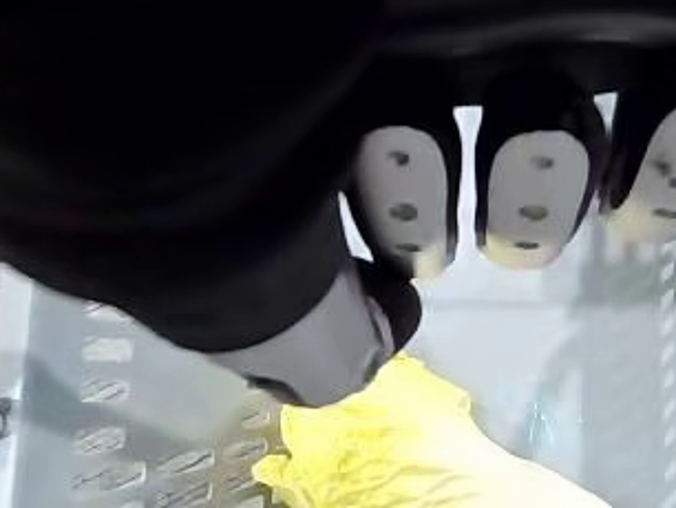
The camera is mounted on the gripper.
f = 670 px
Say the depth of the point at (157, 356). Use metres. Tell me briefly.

The z-distance from the camera to the point at (157, 356) is 0.251 metres.

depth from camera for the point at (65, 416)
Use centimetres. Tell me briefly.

In this image, the depth of the point at (65, 416) is roughly 21.1 centimetres.

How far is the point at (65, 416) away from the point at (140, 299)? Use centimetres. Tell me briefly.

The point at (65, 416) and the point at (140, 299) are 15.5 centimetres apart.

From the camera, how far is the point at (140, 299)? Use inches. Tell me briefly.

From the lens, the point at (140, 299) is about 3.0 inches away.

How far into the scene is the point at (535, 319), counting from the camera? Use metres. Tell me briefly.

The point at (535, 319) has a depth from the camera of 0.374 metres.

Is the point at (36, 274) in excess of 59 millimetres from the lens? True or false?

true

